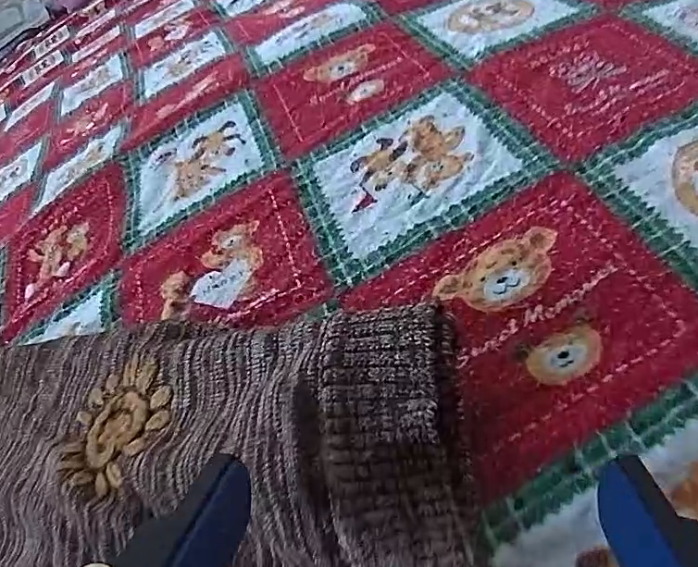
Looking at this photo, what's the depth of the spot at pixel (x=494, y=300)? Reply in plain English.
The spot at pixel (x=494, y=300) lies at roughly 17.0 cm from the camera.
Looking at this photo, what's the depth of the spot at pixel (x=668, y=128)? Reply in plain English.
The spot at pixel (x=668, y=128) lies at roughly 18.8 cm from the camera.
Looking at this photo, what's the depth of the spot at pixel (x=167, y=116)? Reply in plain English.
The spot at pixel (x=167, y=116) lies at roughly 35.9 cm from the camera.
Looking at this photo, what's the depth of the spot at pixel (x=360, y=317)? Reply in plain English.
The spot at pixel (x=360, y=317) lies at roughly 14.6 cm from the camera.
Looking at this photo, what's the depth of the spot at pixel (x=189, y=364)? Reply in plain English.
The spot at pixel (x=189, y=364) lies at roughly 18.1 cm from the camera.
Looking at this photo, what's the depth of the spot at pixel (x=7, y=383)? Reply in plain English.
The spot at pixel (x=7, y=383) lies at roughly 23.4 cm from the camera.
What is the distance between the camera and the spot at pixel (x=482, y=285)? Reply in plain English.
The range from the camera to the spot at pixel (x=482, y=285) is 17.5 cm.
how far away is the spot at pixel (x=494, y=300) from the spot at pixel (x=482, y=285)
Reply in plain English.
The distance from the spot at pixel (x=482, y=285) to the spot at pixel (x=494, y=300) is 0.8 cm.
